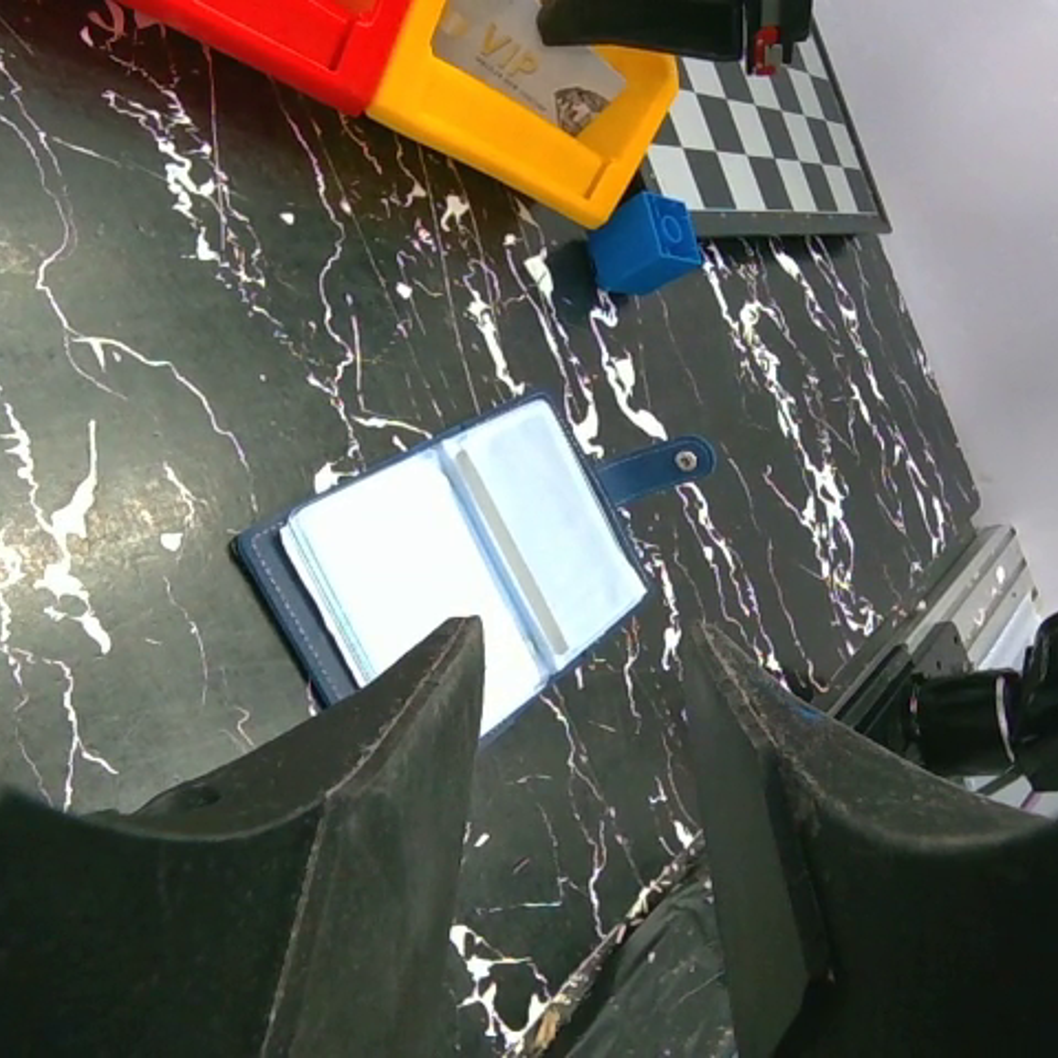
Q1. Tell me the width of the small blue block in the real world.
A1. Around 4.9 centimetres, I'd say.

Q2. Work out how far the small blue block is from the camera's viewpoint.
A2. Roughly 39.3 centimetres.

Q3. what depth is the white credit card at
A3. Looks like 33.5 centimetres.

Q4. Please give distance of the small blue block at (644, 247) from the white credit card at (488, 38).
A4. It comes to 10.7 centimetres.

